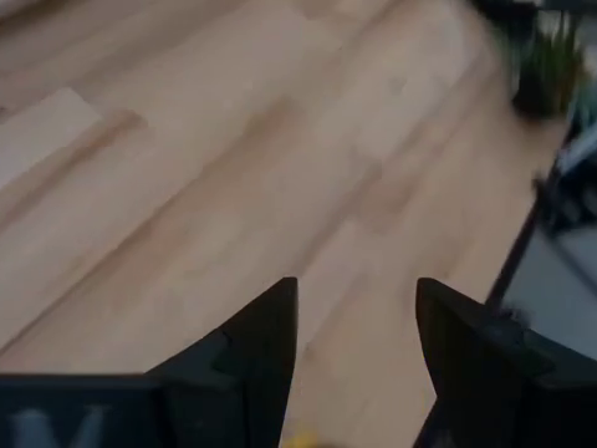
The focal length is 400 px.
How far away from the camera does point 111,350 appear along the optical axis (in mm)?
328

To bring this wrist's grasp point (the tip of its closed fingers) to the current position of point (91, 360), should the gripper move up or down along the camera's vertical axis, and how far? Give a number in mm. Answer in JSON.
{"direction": "down", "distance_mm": 86}

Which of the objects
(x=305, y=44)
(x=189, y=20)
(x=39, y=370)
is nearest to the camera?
(x=39, y=370)

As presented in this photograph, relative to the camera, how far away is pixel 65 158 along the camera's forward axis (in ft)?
1.163

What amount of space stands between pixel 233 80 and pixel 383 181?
20.0 cm

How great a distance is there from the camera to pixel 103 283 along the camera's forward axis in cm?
33.9

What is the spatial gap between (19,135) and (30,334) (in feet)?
0.535

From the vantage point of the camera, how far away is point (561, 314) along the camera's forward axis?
5.485 feet

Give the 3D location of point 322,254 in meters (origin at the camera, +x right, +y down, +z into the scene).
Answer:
(0.026, 0.031, 0.415)

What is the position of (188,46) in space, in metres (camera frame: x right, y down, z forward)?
(-0.113, -0.183, 0.425)

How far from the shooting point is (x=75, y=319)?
326 mm

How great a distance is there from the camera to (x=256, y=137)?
425 millimetres

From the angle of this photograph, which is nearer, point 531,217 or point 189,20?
point 189,20

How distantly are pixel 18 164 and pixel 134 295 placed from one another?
0.142m

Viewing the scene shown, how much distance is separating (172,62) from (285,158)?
14.7 centimetres

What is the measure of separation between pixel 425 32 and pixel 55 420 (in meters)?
0.636

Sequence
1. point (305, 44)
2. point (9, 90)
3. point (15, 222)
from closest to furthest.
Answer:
point (15, 222) → point (9, 90) → point (305, 44)

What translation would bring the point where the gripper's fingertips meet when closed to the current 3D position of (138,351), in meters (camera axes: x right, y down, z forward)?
(-0.147, 0.084, 0.226)

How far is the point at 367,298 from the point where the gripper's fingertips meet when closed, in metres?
0.322

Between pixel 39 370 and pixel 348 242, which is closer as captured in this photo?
pixel 39 370

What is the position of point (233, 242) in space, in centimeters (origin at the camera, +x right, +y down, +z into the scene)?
(-6.1, 1.7, 38.6)

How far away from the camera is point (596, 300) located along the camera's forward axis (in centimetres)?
177.5

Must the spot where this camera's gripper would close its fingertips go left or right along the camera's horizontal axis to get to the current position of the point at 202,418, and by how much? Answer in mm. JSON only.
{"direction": "left", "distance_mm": 27}

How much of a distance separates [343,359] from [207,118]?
0.275 meters

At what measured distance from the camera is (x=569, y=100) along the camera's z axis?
0.529m

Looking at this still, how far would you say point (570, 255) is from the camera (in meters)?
1.794
